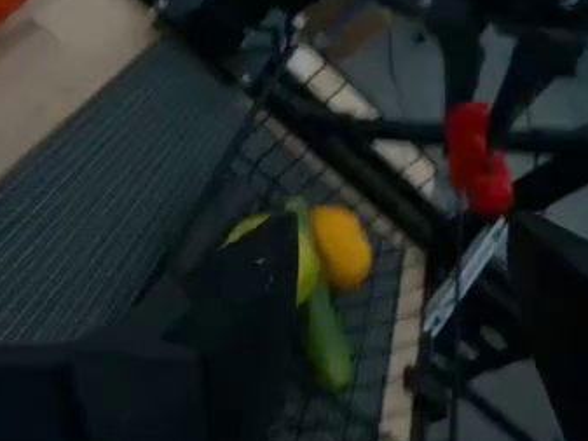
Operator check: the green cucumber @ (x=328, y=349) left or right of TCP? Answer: left
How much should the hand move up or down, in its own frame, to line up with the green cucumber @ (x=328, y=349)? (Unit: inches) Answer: down by 9.9 in
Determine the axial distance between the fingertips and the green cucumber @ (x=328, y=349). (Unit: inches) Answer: 10.6 in
